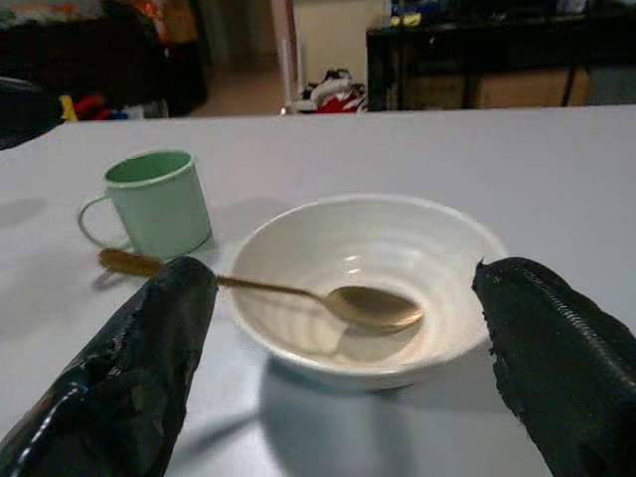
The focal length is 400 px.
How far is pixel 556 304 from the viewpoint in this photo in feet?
0.24

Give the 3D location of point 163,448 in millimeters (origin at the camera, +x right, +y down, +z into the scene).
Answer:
(-26, 36, 68)

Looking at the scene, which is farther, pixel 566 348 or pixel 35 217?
pixel 35 217

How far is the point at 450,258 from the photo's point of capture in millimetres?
262

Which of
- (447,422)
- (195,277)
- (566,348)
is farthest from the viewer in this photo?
(447,422)

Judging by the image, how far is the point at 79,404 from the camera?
5.7 centimetres

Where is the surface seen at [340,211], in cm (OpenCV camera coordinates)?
(1.6, -1.7, 29.2)

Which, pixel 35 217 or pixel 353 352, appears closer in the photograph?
pixel 353 352

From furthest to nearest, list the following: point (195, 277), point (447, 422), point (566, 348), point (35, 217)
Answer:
point (35, 217) > point (447, 422) > point (195, 277) > point (566, 348)

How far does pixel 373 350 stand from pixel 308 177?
27.0 cm

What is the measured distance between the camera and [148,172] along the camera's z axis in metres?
0.38

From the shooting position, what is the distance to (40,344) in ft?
0.98

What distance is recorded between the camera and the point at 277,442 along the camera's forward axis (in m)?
0.21

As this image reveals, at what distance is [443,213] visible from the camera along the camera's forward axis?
266 mm

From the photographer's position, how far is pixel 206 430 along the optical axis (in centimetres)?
22.4

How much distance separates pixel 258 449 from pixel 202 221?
0.724 ft

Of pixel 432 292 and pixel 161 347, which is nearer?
pixel 161 347

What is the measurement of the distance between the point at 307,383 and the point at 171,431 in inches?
7.11

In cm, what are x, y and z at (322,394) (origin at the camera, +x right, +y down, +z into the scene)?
(0.2, 9.1, 23.4)

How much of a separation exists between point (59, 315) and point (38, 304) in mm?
28

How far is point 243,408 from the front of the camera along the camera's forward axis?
9.16 inches

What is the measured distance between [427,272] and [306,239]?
0.09 metres

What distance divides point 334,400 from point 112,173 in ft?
0.90
